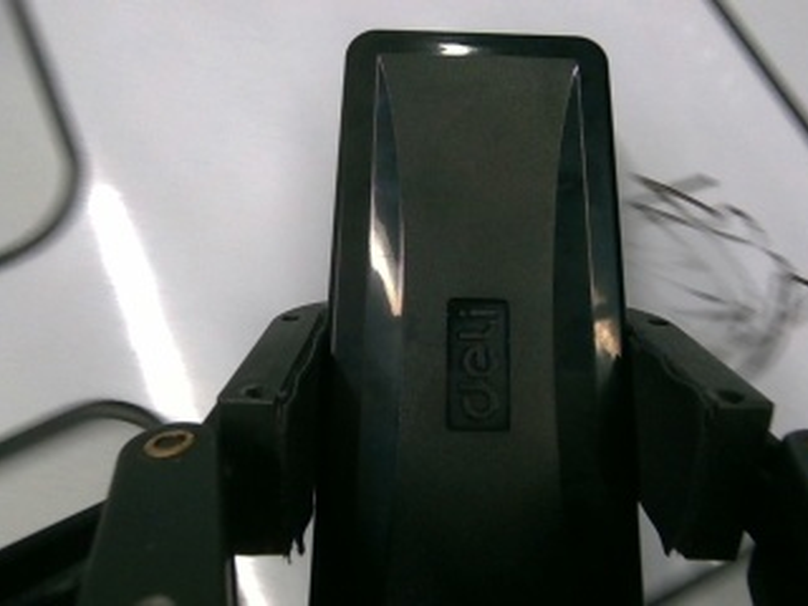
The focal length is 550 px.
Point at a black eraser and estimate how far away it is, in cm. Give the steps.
Pixel: (470, 342)
Opposite edges: (332, 318), (622, 318)
Size in pixels = 622 - 332 = 290 px
Physical size ~ 4.0 cm
Depth = focal length * physical size / size in pixels = 550 * 4.0 / 290 = 7.6 cm
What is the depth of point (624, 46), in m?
0.136
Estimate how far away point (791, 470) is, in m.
0.058
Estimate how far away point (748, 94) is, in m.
0.133
